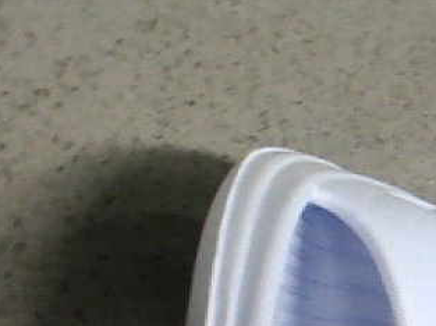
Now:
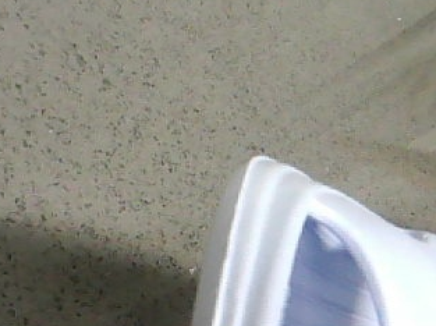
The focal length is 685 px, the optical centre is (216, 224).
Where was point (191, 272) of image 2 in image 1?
hidden
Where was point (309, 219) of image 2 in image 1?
moved
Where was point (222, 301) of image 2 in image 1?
moved
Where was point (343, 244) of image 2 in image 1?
moved
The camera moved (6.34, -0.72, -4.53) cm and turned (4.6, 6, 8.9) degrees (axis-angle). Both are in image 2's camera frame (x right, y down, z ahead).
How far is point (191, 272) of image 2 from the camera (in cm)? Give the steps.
In image 1: hidden, so can't triangulate
Depth ≈ 32.1 cm
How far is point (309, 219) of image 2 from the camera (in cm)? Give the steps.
In image 1: it moved, so can't triangulate
Depth ≈ 13.9 cm
